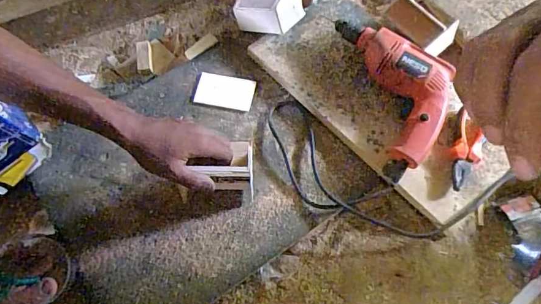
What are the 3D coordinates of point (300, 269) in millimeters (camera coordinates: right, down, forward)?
(42, 166, 601)

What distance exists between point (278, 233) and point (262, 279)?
0.067 meters

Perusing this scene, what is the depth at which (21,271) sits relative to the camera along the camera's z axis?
57.8 centimetres

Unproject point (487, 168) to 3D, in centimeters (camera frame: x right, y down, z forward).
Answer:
(33.0, 2.5, 64.1)

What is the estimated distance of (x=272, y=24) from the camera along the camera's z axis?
0.724 metres

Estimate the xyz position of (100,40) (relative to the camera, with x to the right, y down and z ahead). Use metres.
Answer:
(-0.308, -0.203, 0.777)

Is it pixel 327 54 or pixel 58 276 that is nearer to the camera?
pixel 58 276

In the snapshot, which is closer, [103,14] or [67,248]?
[67,248]

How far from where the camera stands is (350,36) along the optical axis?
69.6 cm

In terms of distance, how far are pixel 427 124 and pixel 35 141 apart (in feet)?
1.832

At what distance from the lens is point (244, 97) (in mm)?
696

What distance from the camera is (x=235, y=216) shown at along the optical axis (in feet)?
2.017

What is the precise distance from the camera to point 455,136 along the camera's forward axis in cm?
64.9

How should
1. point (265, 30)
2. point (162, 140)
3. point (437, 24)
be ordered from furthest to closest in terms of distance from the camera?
point (265, 30), point (437, 24), point (162, 140)

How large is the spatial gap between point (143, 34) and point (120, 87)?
0.126 m

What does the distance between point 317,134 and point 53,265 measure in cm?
42.1

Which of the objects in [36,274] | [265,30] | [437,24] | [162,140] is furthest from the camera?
[265,30]

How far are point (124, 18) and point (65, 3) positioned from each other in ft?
0.356

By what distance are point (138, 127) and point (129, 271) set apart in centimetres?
21.2

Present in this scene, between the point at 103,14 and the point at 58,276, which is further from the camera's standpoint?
the point at 103,14

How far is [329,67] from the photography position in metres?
0.713

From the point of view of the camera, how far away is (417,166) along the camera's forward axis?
24.43 inches

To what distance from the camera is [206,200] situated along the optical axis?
0.629 meters
